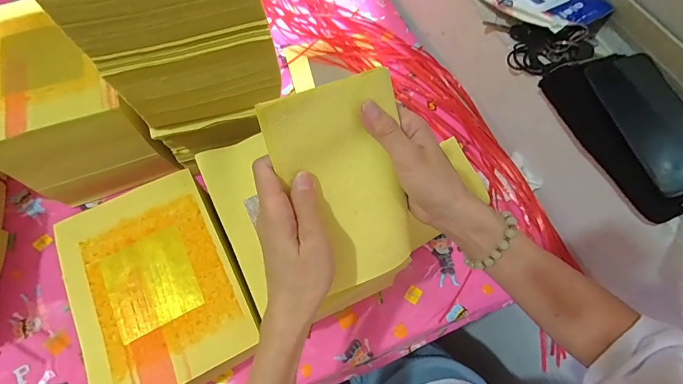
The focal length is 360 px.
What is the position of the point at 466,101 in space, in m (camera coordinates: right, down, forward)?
(0.209, -0.153, 0.608)

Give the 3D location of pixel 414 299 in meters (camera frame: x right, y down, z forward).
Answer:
(0.093, 0.137, 0.462)

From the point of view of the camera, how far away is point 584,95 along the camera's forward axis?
408 mm

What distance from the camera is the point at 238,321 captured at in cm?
37.6

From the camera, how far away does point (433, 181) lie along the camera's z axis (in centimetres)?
28.9

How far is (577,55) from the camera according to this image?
0.448 metres

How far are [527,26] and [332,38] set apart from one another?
0.331 m

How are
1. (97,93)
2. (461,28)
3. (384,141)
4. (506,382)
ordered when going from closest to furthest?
(384,141)
(97,93)
(461,28)
(506,382)

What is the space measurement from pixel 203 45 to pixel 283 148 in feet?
0.523

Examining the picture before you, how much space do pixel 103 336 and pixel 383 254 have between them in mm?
298

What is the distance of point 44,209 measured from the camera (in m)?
0.514

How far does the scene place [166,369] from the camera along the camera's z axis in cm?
35.1

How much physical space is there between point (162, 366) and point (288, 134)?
26.5 cm

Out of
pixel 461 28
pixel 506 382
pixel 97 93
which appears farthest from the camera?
pixel 506 382

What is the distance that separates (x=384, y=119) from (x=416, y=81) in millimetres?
365

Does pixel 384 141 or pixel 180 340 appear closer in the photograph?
pixel 384 141

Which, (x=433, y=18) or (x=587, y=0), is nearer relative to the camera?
(x=587, y=0)

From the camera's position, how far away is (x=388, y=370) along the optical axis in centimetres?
57.5

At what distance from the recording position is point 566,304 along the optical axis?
0.317 metres

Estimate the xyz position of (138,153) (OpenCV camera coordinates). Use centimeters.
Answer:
(-26.7, -5.1, 47.7)

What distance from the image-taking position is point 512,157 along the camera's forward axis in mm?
539

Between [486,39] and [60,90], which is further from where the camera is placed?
[486,39]

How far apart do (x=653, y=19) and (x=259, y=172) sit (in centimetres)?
46.8
